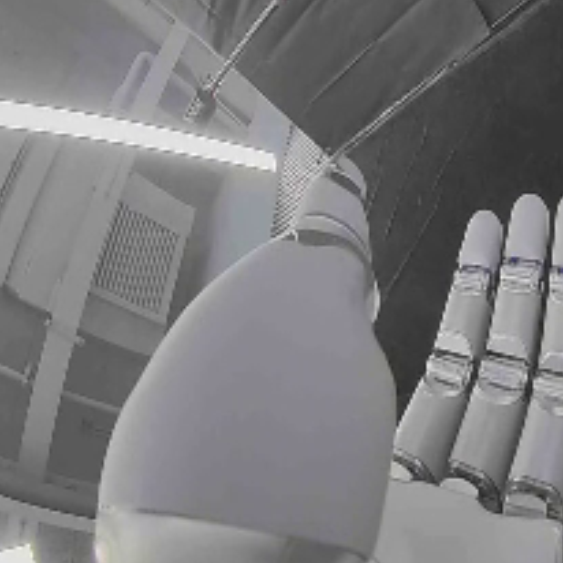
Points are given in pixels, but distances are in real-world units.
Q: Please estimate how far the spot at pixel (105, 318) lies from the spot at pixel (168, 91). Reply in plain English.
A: Approximately 1.52 metres.
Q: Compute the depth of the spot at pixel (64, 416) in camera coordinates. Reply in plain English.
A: About 1.50 metres.
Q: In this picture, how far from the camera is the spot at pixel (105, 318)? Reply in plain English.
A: Somewhere near 1.77 metres.
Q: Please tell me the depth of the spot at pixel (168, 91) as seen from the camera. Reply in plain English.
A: Roughly 2.63 metres from the viewpoint.
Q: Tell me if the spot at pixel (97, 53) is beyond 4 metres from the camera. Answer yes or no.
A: No.
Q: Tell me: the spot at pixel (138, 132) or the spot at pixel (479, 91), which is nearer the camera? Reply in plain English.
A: That's the spot at pixel (479, 91).
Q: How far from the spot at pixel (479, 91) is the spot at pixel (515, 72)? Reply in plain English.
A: Looks like 0.12 metres.
